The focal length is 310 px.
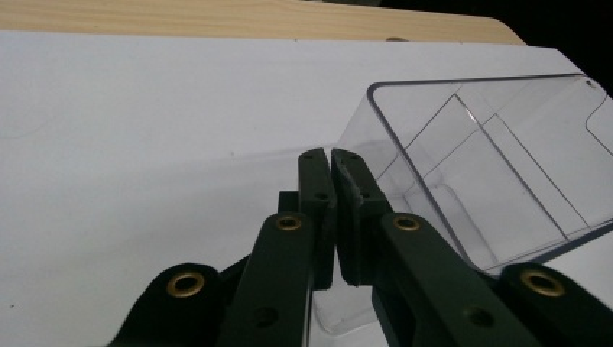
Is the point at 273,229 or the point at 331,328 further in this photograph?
the point at 331,328

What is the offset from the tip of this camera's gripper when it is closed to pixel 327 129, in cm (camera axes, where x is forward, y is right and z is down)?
(10.7, 0.5, -3.8)

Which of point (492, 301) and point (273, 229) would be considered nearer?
point (492, 301)

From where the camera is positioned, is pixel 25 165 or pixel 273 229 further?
pixel 25 165

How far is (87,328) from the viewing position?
12.3 cm

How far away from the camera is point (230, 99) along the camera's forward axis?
21.0 centimetres

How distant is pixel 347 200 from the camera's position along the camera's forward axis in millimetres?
89

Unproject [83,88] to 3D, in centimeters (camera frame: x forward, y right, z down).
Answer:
(18.3, -13.1, -5.0)

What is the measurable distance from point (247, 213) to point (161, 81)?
0.352ft

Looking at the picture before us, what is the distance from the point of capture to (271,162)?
19.2 centimetres

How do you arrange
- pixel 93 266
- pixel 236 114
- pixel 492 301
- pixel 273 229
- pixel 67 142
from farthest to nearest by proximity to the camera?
pixel 236 114, pixel 67 142, pixel 93 266, pixel 273 229, pixel 492 301

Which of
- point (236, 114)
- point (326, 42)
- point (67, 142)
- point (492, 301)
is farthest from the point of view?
point (326, 42)

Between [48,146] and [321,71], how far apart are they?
0.185 meters

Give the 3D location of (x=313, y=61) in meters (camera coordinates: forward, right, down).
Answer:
(0.258, 0.005, -0.092)

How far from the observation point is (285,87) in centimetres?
23.1

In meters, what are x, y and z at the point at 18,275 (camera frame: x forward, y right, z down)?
(0.127, -0.117, 0.041)

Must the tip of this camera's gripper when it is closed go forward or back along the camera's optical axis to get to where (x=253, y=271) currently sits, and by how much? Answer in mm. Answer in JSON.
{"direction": "back", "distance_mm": 54}

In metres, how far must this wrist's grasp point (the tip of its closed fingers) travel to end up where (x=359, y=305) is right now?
0.072

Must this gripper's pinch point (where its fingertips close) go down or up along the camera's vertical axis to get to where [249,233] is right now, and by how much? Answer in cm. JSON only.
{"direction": "down", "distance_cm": 2.4}

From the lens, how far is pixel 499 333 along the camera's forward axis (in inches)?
1.81

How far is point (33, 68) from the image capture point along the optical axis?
18.1 centimetres

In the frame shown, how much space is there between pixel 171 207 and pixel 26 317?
67 mm

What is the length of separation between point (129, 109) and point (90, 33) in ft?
0.313

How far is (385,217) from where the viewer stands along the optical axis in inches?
2.99

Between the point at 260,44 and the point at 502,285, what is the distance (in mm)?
241

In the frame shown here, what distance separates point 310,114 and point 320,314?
0.132 m

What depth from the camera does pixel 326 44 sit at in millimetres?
277
